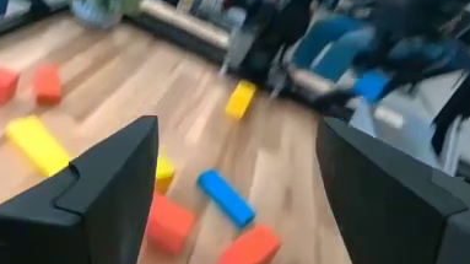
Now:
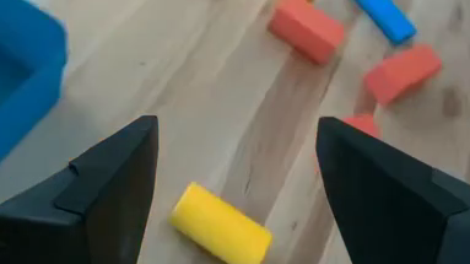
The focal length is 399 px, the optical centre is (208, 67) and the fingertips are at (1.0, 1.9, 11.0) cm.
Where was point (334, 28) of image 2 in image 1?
[185, 219]
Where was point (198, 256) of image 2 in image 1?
out of view
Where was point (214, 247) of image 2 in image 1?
out of view
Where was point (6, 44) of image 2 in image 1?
out of view
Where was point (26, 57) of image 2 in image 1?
out of view
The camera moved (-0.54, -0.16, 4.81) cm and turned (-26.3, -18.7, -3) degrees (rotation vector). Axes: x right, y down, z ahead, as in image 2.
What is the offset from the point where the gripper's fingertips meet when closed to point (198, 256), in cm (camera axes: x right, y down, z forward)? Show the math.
Same point in image 1: out of view, so can't triangulate
Estimated depth ≈ 25.6 cm
Right of the camera = (x − centre x) × depth / focal length = (198 − 208) × 25.6 / 399 = -0.6 cm
Down from the camera = (y − centre y) × depth / focal length = (256 − 67) × 25.6 / 399 = 12.1 cm
Offset = (right, down, depth) − fingertips = (-0.6, 12.1, 25.6) − (1.0, 1.9, 11.0) = (-1.6, 10.2, 14.6) cm
Between the fingers? no
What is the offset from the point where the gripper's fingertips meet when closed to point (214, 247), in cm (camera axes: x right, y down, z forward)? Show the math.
Same point in image 1: out of view, so can't triangulate
Estimated depth ≈ 24.4 cm
Right of the camera = (x − centre x) × depth / focal length = (214 − 208) × 24.4 / 399 = 0.4 cm
Down from the camera = (y − centre y) × depth / focal length = (247 − 67) × 24.4 / 399 = 11.0 cm
Offset = (right, down, depth) − fingertips = (0.4, 11.0, 24.4) − (1.0, 1.9, 11.0) = (-0.6, 9.1, 13.4) cm
Between the fingers? no
